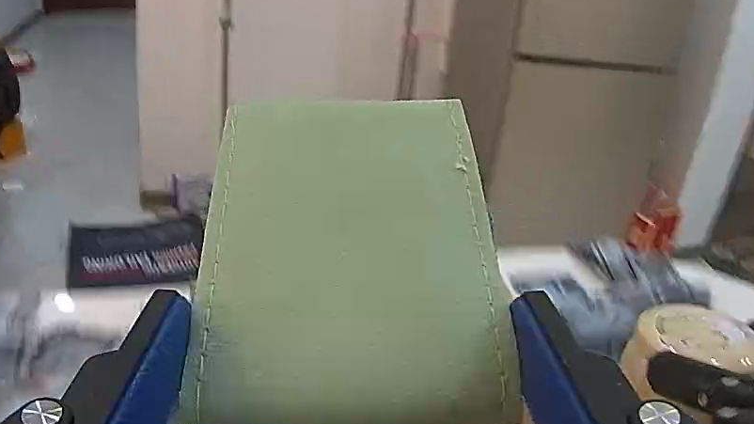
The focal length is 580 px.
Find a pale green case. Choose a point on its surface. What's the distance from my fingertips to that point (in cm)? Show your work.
Where the fingertips would meet: at (349, 298), depth ≈ 13.1 cm
Pale green case: at (348, 295), depth ≈ 12.4 cm
Forward = object depth − fingertip depth = 12.4 − 13.1 = -0.7 cm
Right of the fingertips ≈ 0.0 cm
Down from the fingertips ≈ -0.2 cm
Straight-line distance = √(forward² + right² + down²) = √((-0.7)² + 0.0² + (-0.2)²) = 0.7 cm
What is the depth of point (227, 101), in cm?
172.2
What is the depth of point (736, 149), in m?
1.663
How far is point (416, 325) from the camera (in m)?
0.119
